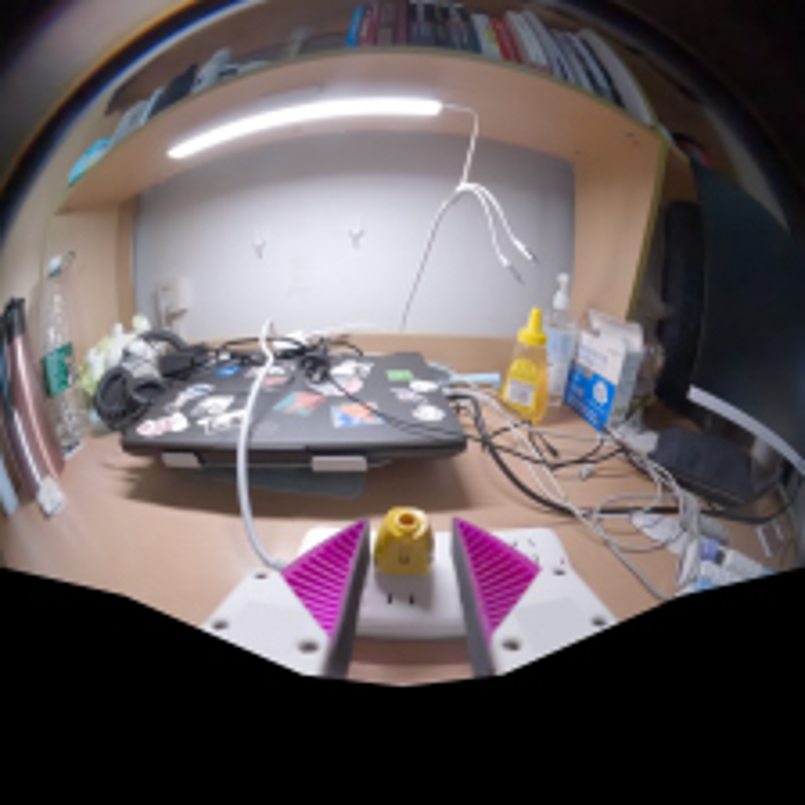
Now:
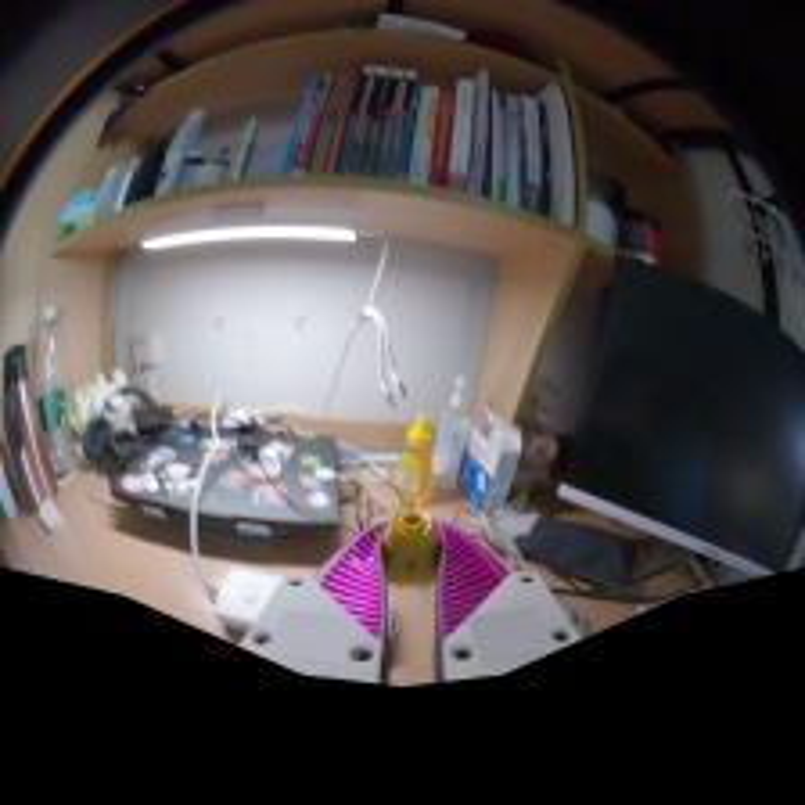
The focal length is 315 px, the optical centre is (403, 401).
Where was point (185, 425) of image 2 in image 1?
[224, 357]
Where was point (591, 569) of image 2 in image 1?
[723, 485]
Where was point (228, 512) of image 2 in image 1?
[295, 441]
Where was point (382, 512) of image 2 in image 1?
[497, 434]
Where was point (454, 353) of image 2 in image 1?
[532, 267]
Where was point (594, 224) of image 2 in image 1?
[664, 132]
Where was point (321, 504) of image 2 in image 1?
[434, 418]
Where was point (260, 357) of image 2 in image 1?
[312, 282]
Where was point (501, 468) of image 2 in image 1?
[625, 373]
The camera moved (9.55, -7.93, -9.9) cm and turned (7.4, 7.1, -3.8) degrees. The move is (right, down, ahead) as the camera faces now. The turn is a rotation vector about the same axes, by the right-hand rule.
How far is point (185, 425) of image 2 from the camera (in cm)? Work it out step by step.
In image 1: (224, 357)
Lens distortion: too large to triangulate
Estimated depth ≈ 50.1 cm
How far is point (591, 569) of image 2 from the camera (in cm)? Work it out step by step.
In image 1: (723, 485)
Lens distortion: too large to triangulate
Estimated depth ≈ 33.2 cm
